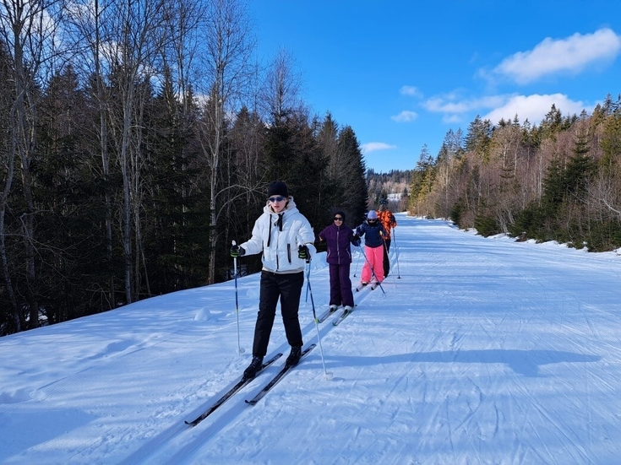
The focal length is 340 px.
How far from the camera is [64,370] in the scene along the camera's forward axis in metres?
3.58

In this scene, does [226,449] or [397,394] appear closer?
[226,449]

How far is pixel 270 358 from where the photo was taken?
12.9 ft

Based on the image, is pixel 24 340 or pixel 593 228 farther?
pixel 593 228

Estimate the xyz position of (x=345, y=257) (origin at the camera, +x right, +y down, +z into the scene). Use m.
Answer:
(0.62, 0.45, 6.07)

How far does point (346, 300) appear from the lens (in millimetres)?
6052

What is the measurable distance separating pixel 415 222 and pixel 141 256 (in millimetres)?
52450

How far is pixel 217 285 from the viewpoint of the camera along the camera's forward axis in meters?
8.83

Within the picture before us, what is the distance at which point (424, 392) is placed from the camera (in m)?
3.18

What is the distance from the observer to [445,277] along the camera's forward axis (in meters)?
9.71

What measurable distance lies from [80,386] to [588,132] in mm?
45486

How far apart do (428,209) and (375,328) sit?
78.3 metres

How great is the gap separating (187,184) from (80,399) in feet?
37.9

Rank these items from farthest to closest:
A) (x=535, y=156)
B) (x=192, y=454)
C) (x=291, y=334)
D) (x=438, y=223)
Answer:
1. (x=438, y=223)
2. (x=535, y=156)
3. (x=291, y=334)
4. (x=192, y=454)

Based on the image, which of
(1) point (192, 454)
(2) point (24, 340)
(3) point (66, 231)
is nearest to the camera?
(1) point (192, 454)

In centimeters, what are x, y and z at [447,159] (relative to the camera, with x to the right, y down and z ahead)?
(3101, -1646, 7685)

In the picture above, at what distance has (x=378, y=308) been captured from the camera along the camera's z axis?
629cm

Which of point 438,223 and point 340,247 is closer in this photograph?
point 340,247

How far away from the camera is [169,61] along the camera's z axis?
13.7 m

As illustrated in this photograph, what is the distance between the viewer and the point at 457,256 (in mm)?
14750

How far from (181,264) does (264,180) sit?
19.9ft

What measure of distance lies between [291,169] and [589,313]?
45.6 feet

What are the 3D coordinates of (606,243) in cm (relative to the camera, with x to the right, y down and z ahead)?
(1671, 62, 1918)
